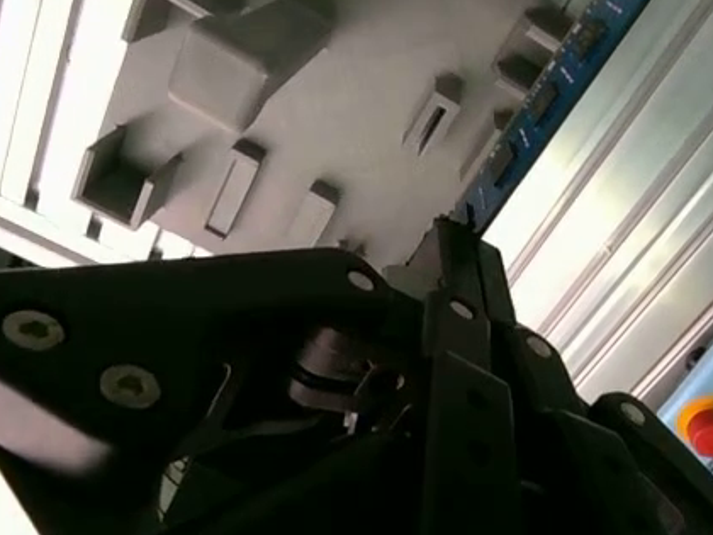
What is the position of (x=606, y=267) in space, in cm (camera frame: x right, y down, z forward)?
(15.0, 0.0, 39.3)

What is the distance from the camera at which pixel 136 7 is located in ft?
1.050

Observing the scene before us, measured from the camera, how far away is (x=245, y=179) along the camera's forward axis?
1.259ft

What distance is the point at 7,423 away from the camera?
0.238ft

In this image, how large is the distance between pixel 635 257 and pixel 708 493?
306 millimetres

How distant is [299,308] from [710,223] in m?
0.342

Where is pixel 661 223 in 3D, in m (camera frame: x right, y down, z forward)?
(0.175, -0.025, 0.376)

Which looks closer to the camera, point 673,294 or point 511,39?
point 511,39

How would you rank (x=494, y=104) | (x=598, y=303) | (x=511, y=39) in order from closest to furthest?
(x=511, y=39) → (x=494, y=104) → (x=598, y=303)

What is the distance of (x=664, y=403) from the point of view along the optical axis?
39.5cm

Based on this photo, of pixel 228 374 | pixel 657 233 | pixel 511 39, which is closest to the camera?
pixel 228 374

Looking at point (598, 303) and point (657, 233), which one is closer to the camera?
point (657, 233)

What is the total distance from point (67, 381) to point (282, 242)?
1.077 feet

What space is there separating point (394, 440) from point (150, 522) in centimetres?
3.3

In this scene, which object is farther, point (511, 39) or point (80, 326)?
point (511, 39)

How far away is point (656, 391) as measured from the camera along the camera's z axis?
0.426 metres

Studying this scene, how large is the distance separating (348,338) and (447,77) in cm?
27.0

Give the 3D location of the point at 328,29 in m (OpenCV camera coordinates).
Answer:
(-0.013, -0.119, 0.348)

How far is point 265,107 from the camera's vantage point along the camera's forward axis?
1.219 ft

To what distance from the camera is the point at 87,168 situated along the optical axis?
36.2 centimetres

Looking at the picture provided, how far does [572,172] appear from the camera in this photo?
1.213ft

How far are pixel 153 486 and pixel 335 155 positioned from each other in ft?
1.038

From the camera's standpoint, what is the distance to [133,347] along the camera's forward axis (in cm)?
8.2
